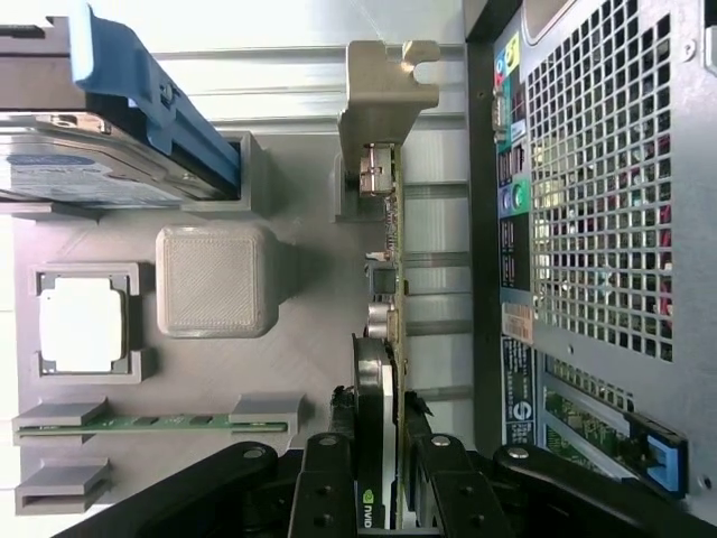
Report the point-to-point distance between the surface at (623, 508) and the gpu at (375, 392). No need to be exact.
Roughly 3 inches
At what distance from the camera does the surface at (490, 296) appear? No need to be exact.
Roughly 10 inches
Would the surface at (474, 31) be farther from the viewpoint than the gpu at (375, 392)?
Yes
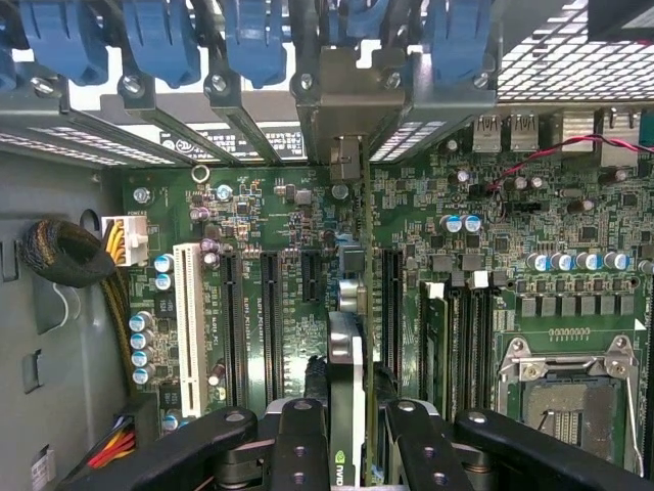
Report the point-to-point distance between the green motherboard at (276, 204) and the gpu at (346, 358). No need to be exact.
Roughly 4 inches
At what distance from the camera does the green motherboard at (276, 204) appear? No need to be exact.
Roughly 8 inches
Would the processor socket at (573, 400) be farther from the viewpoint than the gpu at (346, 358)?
Yes
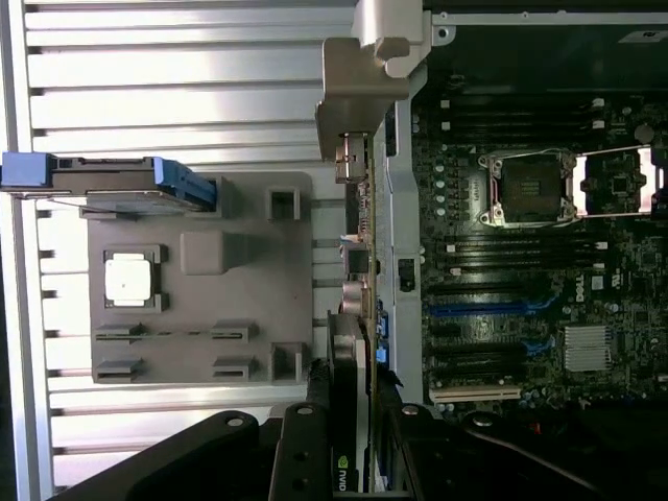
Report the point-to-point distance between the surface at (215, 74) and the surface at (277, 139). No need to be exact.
Roughly 3 inches
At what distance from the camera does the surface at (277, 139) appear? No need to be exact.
Roughly 16 inches
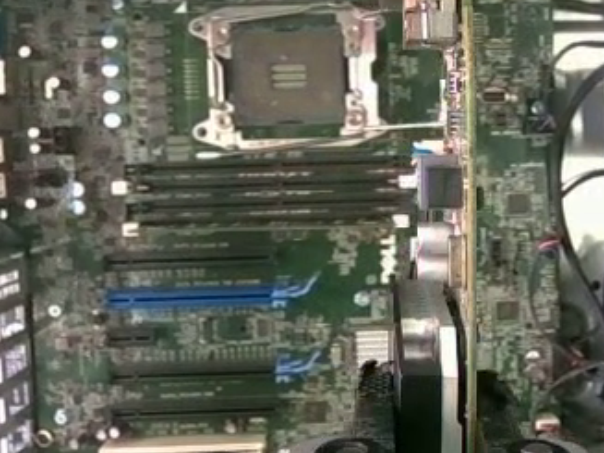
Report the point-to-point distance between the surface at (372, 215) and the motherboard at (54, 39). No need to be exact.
Roughly 8 inches
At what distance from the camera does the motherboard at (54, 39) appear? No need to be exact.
Roughly 16 inches
